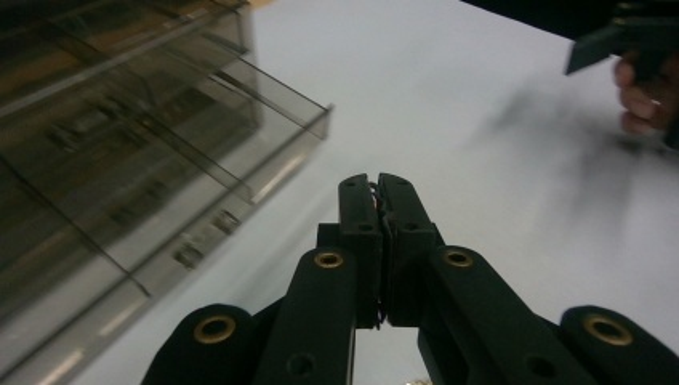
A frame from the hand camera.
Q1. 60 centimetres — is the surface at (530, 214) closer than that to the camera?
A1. yes

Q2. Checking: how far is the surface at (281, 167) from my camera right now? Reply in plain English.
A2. Close to 21.4 centimetres.

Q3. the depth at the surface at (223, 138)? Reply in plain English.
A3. Approximately 25.9 centimetres.

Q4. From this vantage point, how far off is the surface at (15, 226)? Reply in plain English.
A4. Around 16.5 centimetres.

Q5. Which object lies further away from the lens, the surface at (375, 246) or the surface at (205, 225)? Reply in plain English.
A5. Probably the surface at (205, 225).

